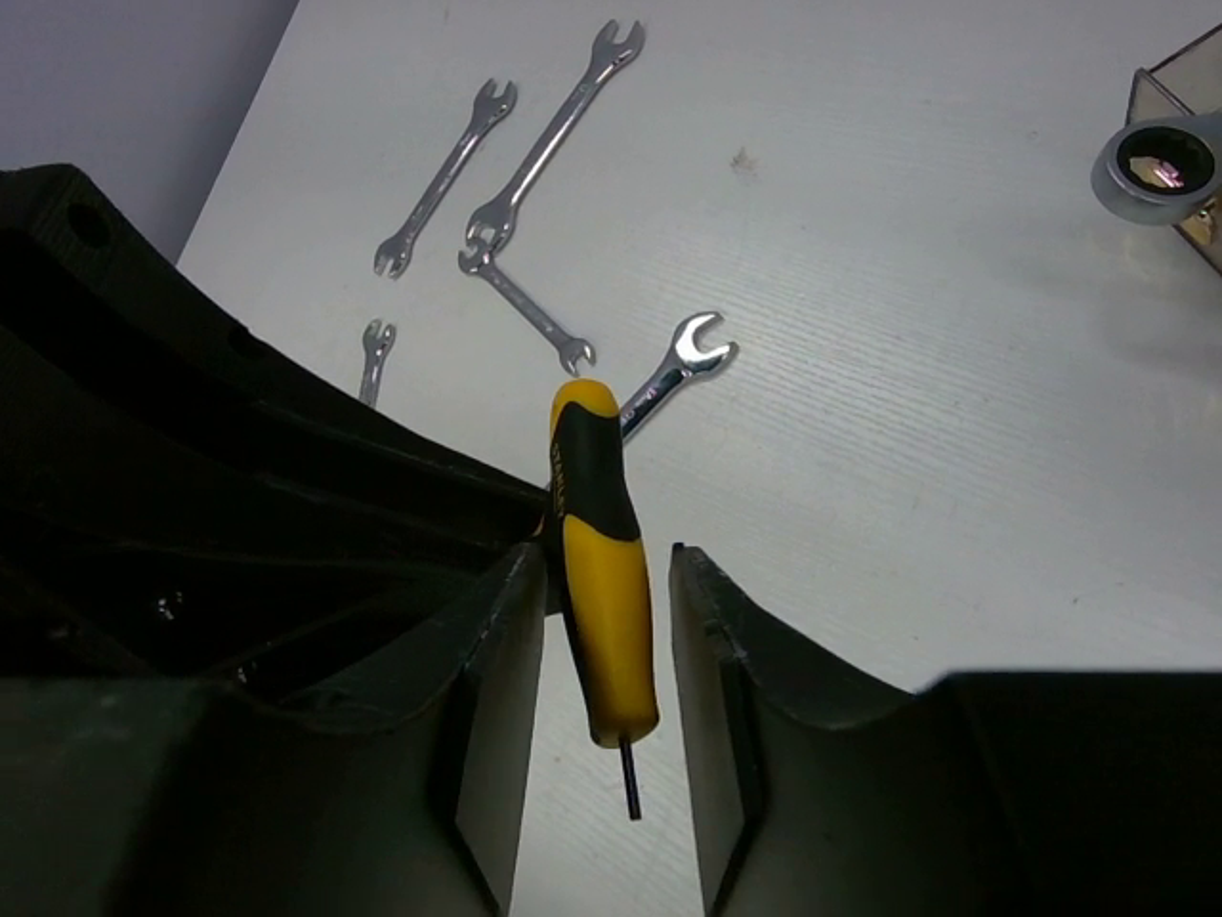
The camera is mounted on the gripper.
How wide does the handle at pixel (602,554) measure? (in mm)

15 mm

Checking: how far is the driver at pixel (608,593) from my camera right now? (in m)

0.131 m

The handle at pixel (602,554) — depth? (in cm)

13.5 cm

